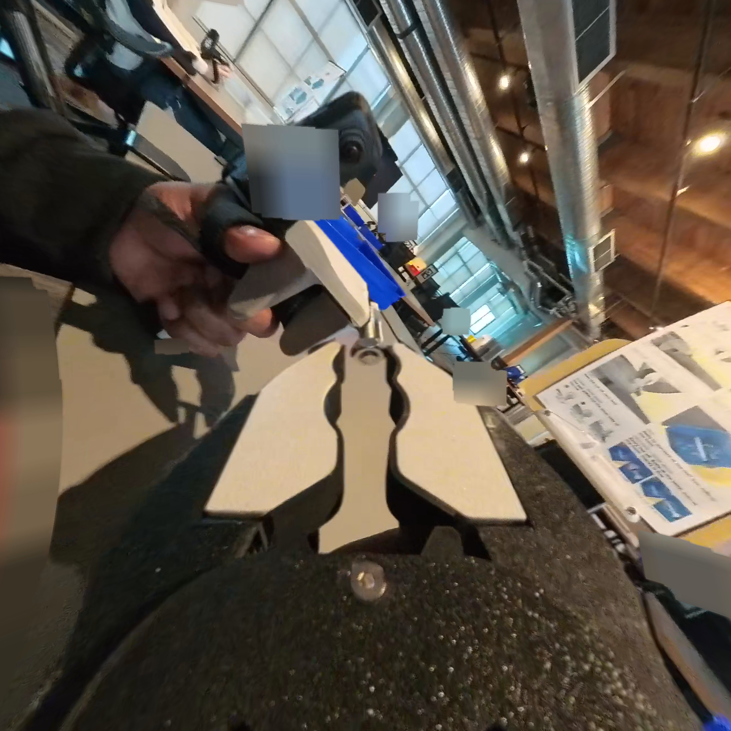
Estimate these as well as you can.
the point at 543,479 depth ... 0.069 m
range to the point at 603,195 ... 4.133 m
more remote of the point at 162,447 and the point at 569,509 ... The point at 162,447
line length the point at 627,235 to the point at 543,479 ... 5.767 m
